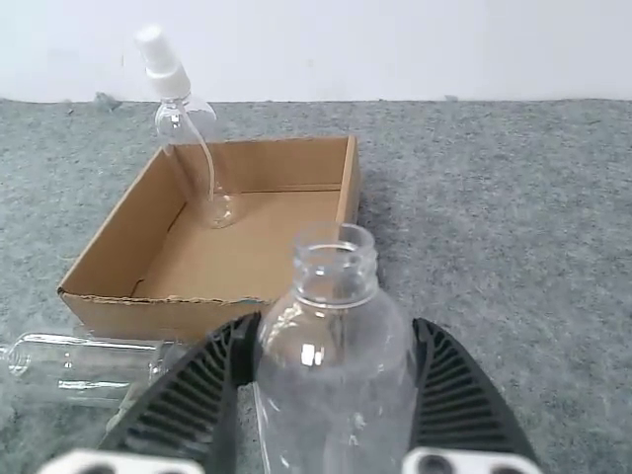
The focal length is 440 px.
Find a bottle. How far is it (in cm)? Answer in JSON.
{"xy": [337, 362], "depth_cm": 10.7}
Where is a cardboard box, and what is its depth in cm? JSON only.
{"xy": [156, 276], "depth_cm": 31.7}
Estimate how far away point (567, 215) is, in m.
0.30
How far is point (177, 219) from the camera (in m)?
0.36
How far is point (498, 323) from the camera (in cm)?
25.2
